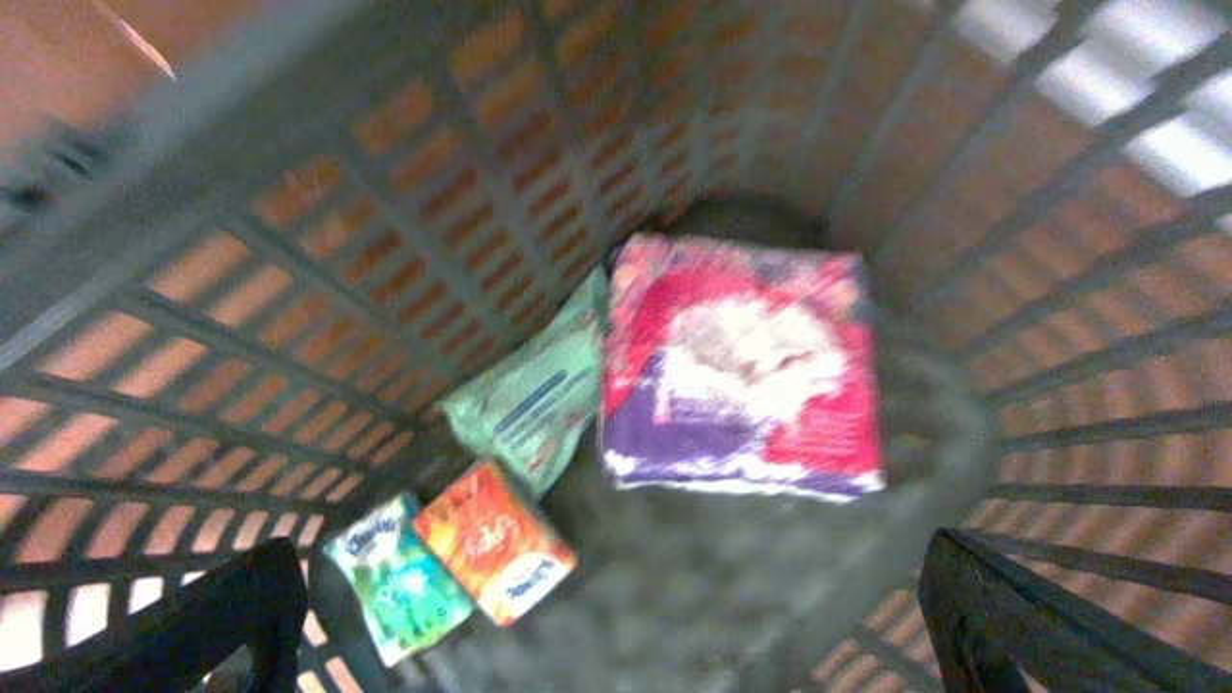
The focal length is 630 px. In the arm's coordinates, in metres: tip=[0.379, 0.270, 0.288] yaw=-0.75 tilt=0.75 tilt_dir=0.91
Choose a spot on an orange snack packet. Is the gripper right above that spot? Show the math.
Orange snack packet: at (503, 551)
Going straight down, the gripper lands at: (654, 544)
Offset right in the image ≈ -0.077 m
Offset up in the image ≈ -0.004 m
Image right, in the arm's axes = (cos(yaw), sin(yaw)) = (cos(-0.75), sin(-0.75)) = (0.732, -0.682)
Image up, in the arm's axes = (-sin(yaw), cos(yaw)) = (0.682, 0.732)
Move = offset right * image right + offset up * image up = -0.077 * (0.732, -0.682) + (-0.004) * (0.682, 0.732) = (-0.059, 0.050) m
New position = tip + move = (0.379, 0.270) + (-0.059, 0.050) = (0.320, 0.320) m
Length of the move = sqrt((-0.059)^2 + 0.050^2) = 0.077 m
Lined up (within 0.02 m)? 0.077 >= 0.02, so no
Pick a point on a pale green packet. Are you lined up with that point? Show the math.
Pale green packet: at (412, 597)
Going straight down, the gripper lands at: (654, 544)
Offset right in the image ≈ -0.124 m
Offset up in the image ≈ -0.028 m
Image right, in the arm's axes = (cos(yaw), sin(yaw)) = (cos(-0.75), sin(-0.75)) = (0.732, -0.682)
Image up, in the arm's axes = (-sin(yaw), cos(yaw)) = (0.682, 0.732)
Move = offset right * image right + offset up * image up = -0.124 * (0.732, -0.682) + (-0.028) * (0.682, 0.732) = (-0.110, 0.064) m
New position = tip + move = (0.379, 0.270) + (-0.110, 0.064) = (0.269, 0.334) m
Length of the move = sqrt((-0.110)^2 + 0.064^2) = 0.127 m
Lined up (within 0.02 m)? 0.127 >= 0.02, so no
